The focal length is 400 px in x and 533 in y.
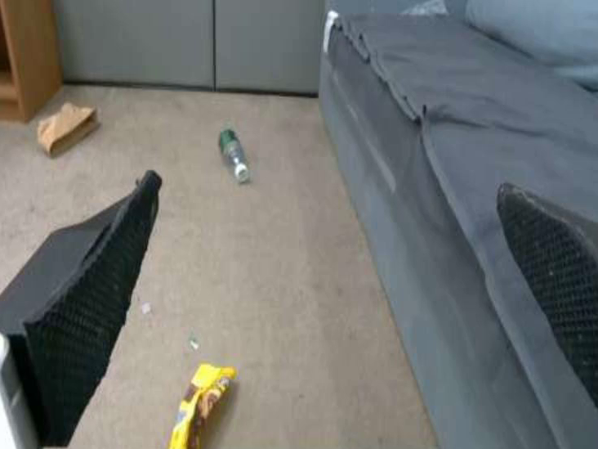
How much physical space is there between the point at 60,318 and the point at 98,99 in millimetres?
1458

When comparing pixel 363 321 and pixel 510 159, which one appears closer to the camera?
pixel 510 159

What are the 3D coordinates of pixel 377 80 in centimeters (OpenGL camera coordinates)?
(13.6, 18.6, -68.3)

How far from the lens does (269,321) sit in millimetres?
691

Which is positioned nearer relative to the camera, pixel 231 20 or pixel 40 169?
pixel 40 169

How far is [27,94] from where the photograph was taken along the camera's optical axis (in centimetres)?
116.7

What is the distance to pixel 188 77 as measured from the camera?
1469mm

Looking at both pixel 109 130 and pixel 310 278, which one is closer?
pixel 310 278

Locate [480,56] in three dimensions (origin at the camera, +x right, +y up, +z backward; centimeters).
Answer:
(37.9, 26.2, -81.9)

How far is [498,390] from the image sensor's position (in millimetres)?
368

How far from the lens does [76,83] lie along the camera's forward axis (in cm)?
142.6

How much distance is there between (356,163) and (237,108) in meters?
0.625

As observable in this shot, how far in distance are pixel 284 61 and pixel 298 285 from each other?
2.964 feet

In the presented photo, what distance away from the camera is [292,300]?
0.733 metres

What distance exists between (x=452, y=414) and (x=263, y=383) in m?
0.263

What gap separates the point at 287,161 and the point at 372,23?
0.360 m

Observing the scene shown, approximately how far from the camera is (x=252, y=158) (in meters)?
1.127

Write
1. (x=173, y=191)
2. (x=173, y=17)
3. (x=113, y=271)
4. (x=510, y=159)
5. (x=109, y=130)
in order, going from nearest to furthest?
(x=113, y=271), (x=510, y=159), (x=173, y=191), (x=109, y=130), (x=173, y=17)

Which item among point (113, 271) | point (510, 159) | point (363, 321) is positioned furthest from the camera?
point (363, 321)

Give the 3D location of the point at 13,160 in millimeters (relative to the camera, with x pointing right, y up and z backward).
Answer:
(-722, 121, -1005)

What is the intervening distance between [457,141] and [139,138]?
0.943 metres

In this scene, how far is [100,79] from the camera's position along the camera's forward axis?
1.433 meters

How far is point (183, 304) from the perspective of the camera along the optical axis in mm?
704
